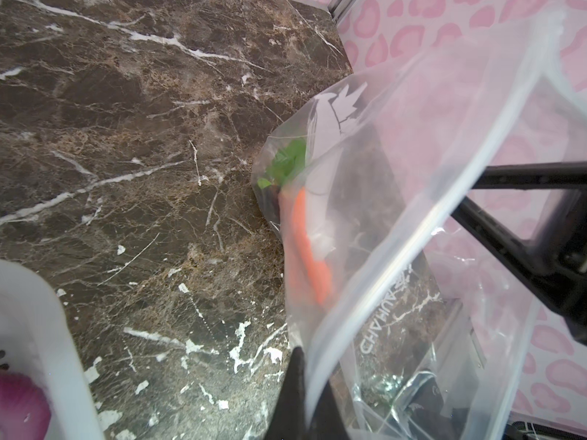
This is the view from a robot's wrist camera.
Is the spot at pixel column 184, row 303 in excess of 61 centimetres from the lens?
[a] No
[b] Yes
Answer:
[a]
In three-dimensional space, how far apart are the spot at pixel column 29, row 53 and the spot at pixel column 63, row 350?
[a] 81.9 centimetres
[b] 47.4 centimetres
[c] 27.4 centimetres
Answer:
[c]
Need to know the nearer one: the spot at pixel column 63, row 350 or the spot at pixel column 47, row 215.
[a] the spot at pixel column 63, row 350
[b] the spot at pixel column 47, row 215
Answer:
[a]
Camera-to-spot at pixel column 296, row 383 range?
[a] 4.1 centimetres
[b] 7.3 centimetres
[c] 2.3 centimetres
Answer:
[b]
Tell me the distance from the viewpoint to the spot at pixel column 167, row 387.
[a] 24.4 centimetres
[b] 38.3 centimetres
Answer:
[a]
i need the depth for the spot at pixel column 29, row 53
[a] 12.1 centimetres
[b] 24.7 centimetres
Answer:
[b]
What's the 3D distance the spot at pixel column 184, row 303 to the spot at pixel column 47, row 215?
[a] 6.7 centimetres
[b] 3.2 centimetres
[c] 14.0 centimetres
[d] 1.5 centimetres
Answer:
[c]
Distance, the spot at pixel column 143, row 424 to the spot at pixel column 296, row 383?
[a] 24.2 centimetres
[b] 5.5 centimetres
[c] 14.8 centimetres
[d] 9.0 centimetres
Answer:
[a]
